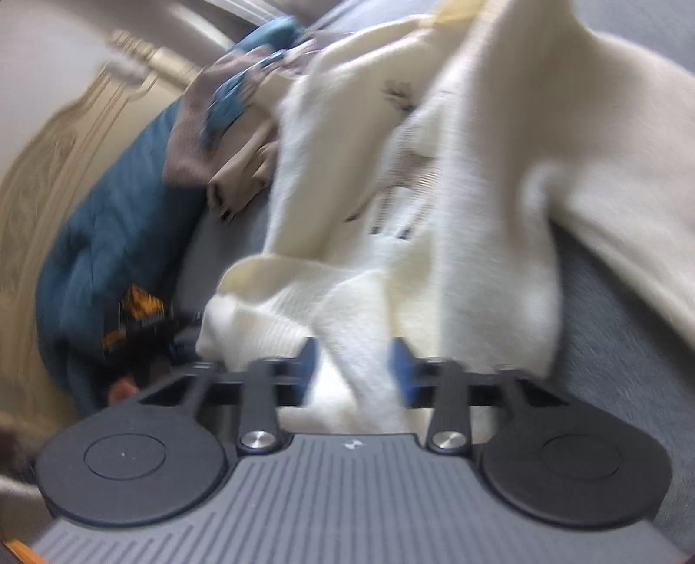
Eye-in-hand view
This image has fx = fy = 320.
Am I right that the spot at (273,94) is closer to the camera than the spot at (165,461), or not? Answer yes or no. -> no
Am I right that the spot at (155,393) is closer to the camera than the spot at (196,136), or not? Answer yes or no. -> yes
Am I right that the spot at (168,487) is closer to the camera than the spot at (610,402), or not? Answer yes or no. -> yes
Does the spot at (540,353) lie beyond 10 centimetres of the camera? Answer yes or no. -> yes
